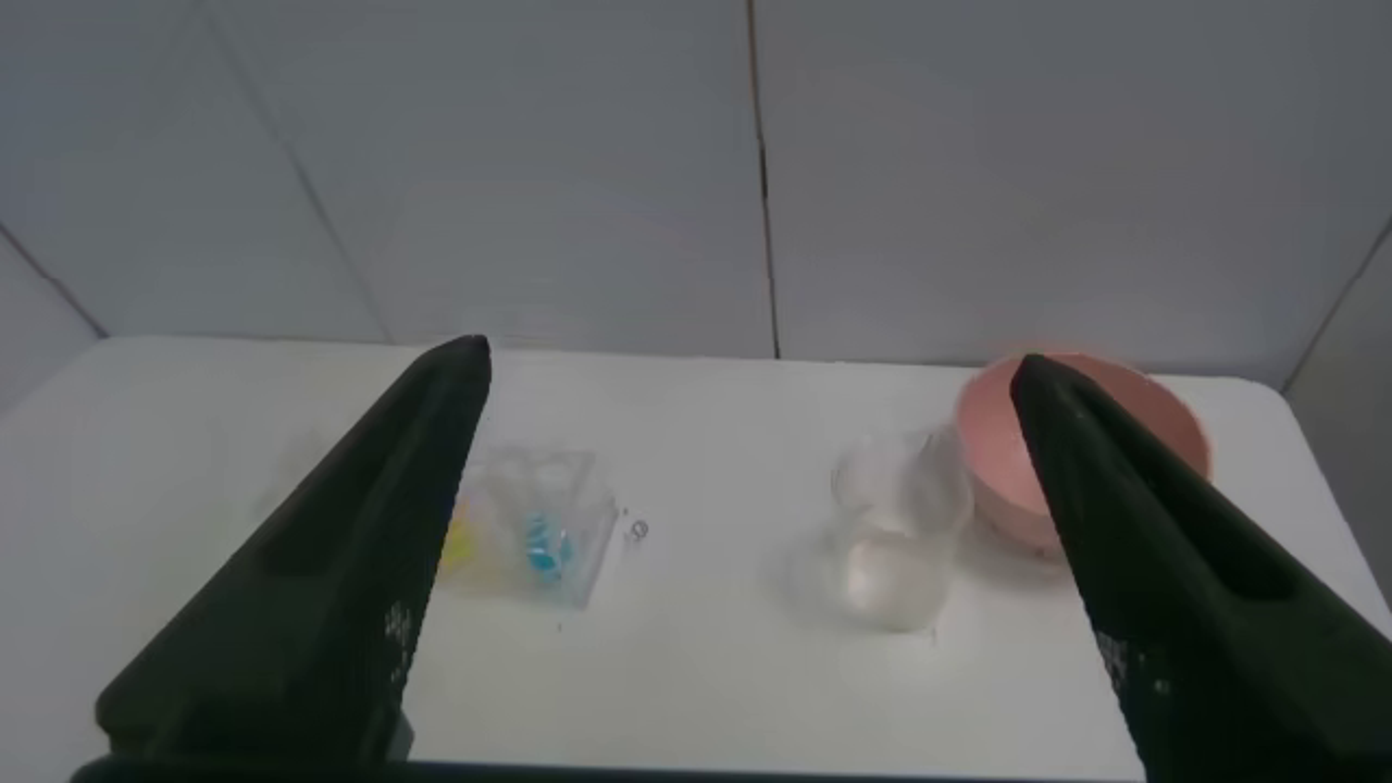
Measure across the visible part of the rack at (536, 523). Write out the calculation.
Actual size ~ 10.9 cm
Edges: (520, 599), (544, 449)
Size in pixels = sqrt((544 - 520)**2 + (599 - 449)**2) = 152 px
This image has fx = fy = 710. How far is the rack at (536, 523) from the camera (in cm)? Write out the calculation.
Depth = focal length * actual size / size in pixels = 710 * 10.9 / 152 = 50.9 cm
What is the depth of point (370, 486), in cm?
8.6
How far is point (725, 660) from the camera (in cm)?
44.8
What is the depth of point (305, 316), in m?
0.721
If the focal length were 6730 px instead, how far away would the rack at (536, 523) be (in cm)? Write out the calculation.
Depth = focal length * actual size / size in pixels = 6730 * 10.9 / 152 = 482.6 cm
